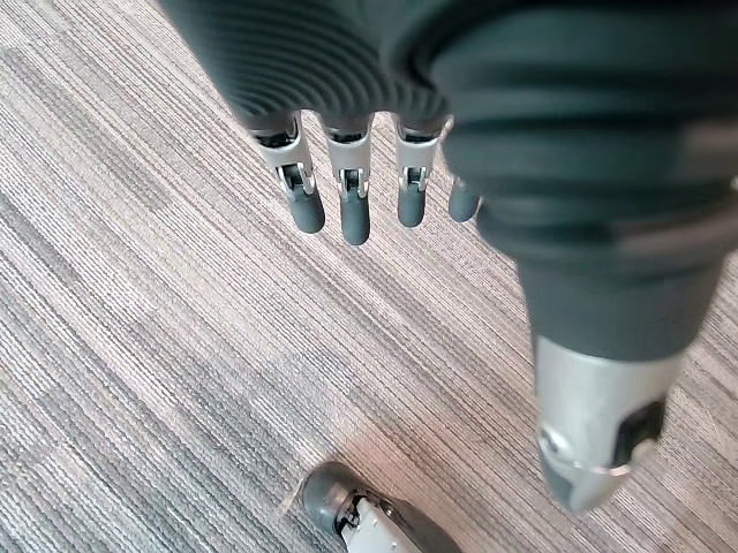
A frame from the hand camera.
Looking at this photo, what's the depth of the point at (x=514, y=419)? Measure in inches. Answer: 16.3
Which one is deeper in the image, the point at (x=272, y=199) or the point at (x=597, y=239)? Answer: point at (x=272, y=199)
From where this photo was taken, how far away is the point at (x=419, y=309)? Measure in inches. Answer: 17.3
